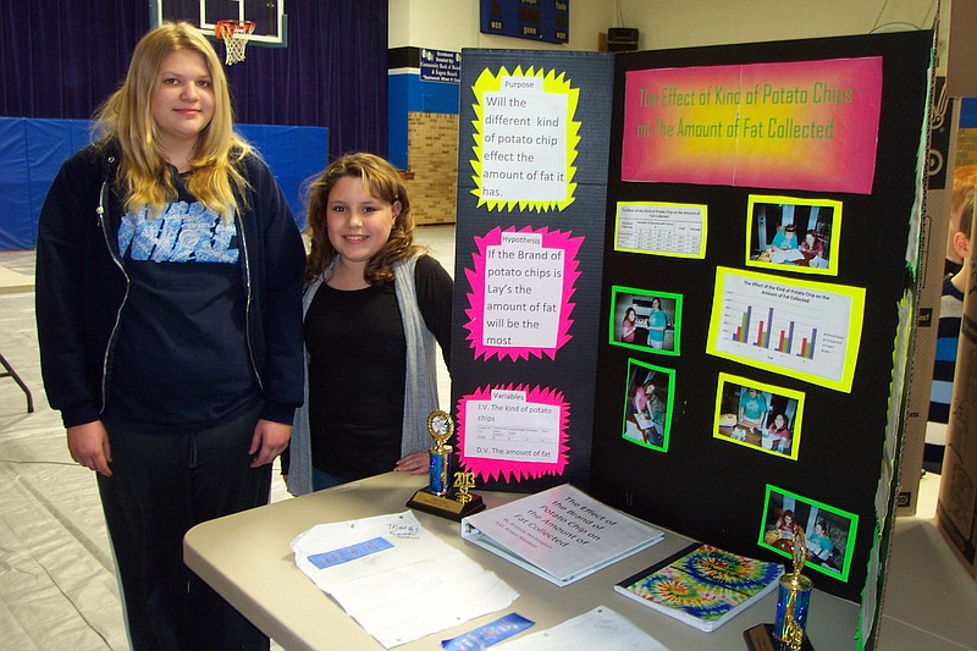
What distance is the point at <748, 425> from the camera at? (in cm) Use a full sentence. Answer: The point at <748, 425> lies at roughly 195.7 cm from the camera.
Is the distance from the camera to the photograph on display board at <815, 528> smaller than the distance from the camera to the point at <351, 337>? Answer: Yes
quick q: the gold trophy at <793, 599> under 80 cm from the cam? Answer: No
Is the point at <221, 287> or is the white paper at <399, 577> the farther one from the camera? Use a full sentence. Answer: Depth comparison of the point at <221, 287> and the white paper at <399, 577>: the farther is the point at <221, 287>.
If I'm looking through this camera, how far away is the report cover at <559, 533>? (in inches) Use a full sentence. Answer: From the viewpoint of this photo, the report cover at <559, 533> is 80.3 in away.
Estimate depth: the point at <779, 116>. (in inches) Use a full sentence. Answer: Along the camera's viewing axis, the point at <779, 116> is 74.3 in out.
